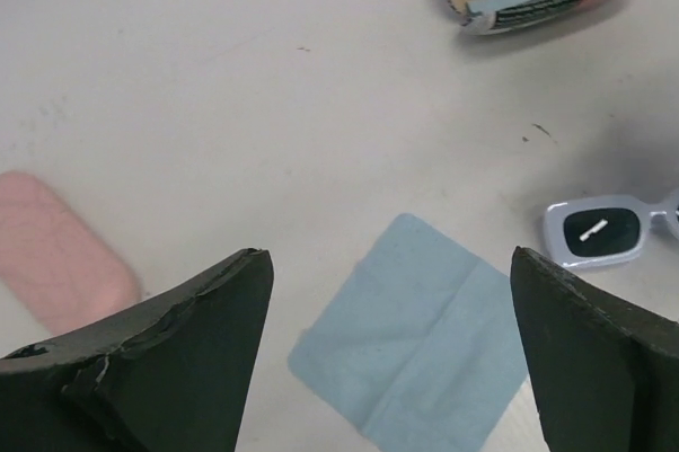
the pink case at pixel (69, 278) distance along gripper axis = 8.4 centimetres
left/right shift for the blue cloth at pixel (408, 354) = 1.1 centimetres right
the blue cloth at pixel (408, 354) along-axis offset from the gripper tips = 4.7 centimetres
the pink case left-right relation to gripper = left
